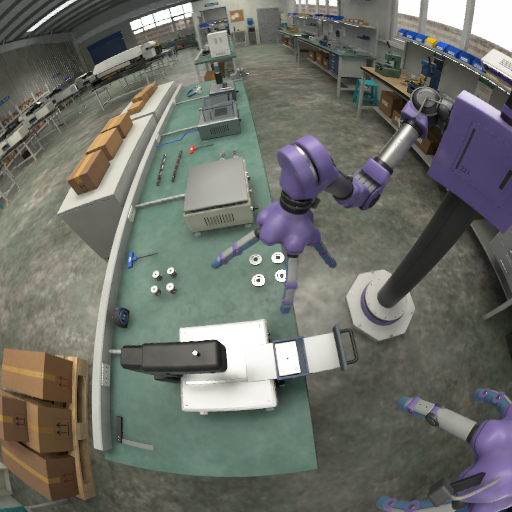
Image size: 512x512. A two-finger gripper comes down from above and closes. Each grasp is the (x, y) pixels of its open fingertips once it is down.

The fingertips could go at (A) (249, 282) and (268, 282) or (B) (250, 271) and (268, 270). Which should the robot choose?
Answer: A

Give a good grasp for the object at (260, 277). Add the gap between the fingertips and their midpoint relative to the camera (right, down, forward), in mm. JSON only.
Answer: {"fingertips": [[250, 282], [268, 280]], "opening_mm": 64, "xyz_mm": [11, 89, 818]}

